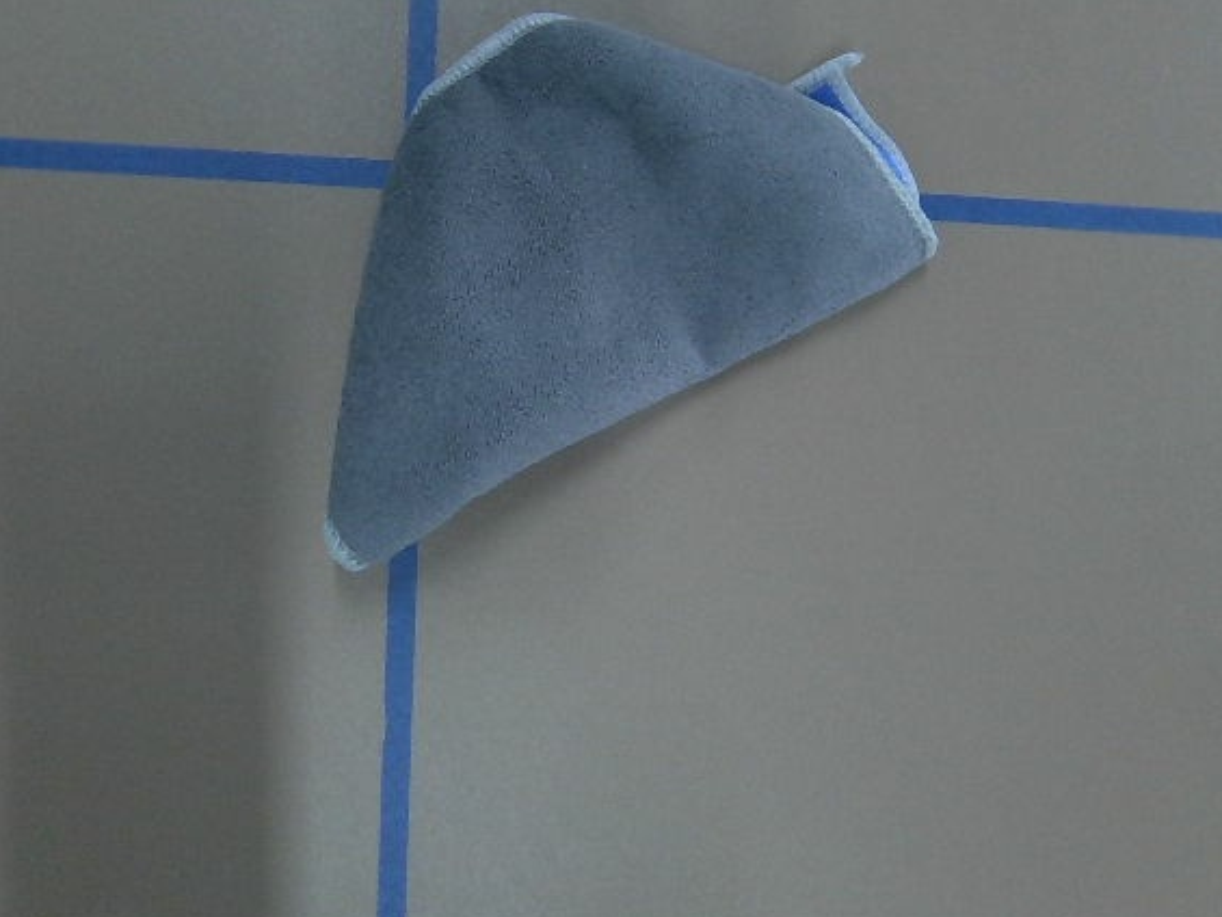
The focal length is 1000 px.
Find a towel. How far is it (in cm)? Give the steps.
Pixel: (606, 295)
Edges: (351, 344), (846, 76)
Size in pixels = √((846 − 351)² + (344 − 76)²) = 563 px
Actual size ≈ 20.5 cm
Depth = focal length × actual size ÷ size in pixels = 1000 × 20.5 ÷ 563 = 36.4 cm
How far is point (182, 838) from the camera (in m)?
0.35
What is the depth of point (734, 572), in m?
0.37
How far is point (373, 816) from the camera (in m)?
0.35
